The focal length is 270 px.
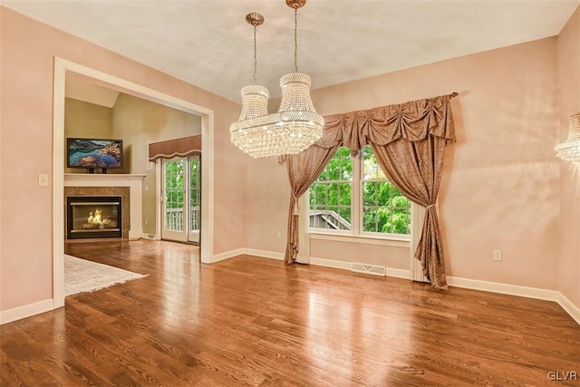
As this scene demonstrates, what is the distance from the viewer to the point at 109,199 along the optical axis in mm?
6863

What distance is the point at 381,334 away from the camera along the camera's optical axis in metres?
2.19

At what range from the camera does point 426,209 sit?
11.2 ft

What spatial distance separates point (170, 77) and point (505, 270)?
4.88 metres

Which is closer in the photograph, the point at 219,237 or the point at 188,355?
the point at 188,355

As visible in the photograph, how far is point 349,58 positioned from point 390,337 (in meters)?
3.05

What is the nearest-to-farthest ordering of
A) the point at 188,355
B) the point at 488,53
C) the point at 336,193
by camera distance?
the point at 188,355 < the point at 488,53 < the point at 336,193

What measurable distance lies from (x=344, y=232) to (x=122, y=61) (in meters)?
3.70

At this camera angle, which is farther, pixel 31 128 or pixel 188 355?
pixel 31 128

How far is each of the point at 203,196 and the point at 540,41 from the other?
4736mm

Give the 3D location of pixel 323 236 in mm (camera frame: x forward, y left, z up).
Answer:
(4281, -535, -671)

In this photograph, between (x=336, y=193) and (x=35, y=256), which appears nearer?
(x=35, y=256)

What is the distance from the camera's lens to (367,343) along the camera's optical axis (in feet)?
6.81

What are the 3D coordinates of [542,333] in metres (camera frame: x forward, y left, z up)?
(2.23, -2.07, -1.14)

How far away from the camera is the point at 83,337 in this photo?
7.03 feet

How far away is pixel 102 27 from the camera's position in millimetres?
2727

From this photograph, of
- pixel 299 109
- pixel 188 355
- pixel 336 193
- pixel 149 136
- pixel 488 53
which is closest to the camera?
pixel 188 355

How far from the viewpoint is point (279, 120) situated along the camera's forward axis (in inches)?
85.0

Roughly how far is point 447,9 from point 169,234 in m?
6.55

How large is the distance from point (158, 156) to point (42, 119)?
160 inches

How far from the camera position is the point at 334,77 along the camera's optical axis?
154 inches

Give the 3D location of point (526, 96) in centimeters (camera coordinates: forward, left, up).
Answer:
(299, -261, 107)

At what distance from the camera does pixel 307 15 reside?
256 centimetres
